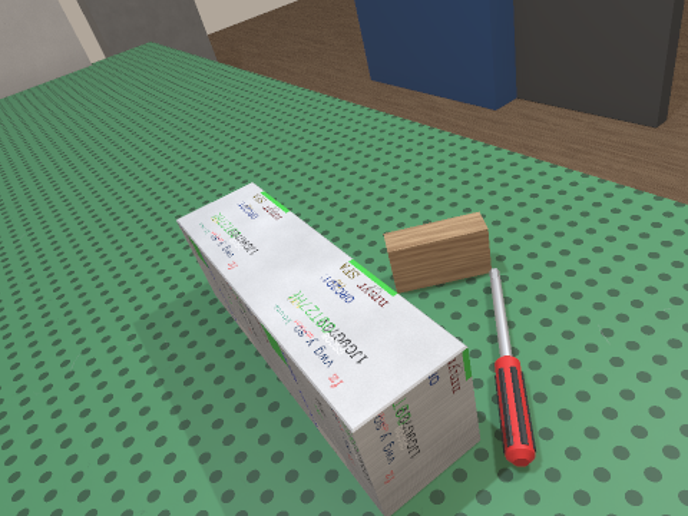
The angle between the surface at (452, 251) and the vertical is 0 deg.
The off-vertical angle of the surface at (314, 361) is 90 deg.
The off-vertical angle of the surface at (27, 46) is 0 deg.
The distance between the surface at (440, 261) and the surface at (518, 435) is 0.13 m.
